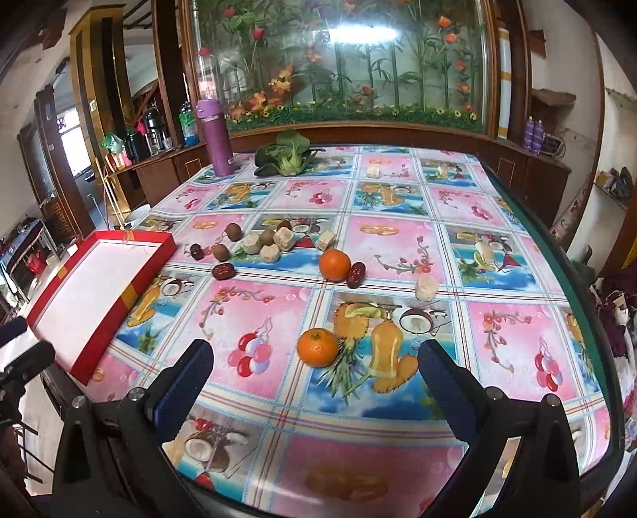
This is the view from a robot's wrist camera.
Question: what depth is the spot at pixel x=210, y=310 at
Answer in metres. Digits only.
Answer: 0.247

Question: Depth reading at the spot at pixel x=231, y=234 (metres)? Digits only.
Answer: 0.335

Question: Quick one: depth of the spot at pixel x=243, y=426 (metres)? Digits only.
Answer: 0.152

Question: I want the one farther from the camera, the spot at pixel x=375, y=213 or the spot at pixel x=227, y=118.
Answer: spot at pixel x=227, y=118

Question: Kindly provide the distance between the spot at pixel x=227, y=118 and the spot at pixel x=357, y=284. Answer in metres. Digits only.
Answer: 1.538

Question: What's the distance between the spot at pixel x=210, y=310 and the spot at pixel x=243, y=426 (metres)? Digits only.
Answer: 0.135

Question: Please report the distance between the lens and the spot at pixel x=457, y=162. Answer in metres. Digits only.
Answer: 0.502

Question: Find the distance between the spot at pixel x=457, y=162 and the spot at pixel x=375, y=213. Answer in metres. Digits only.
Answer: 0.352

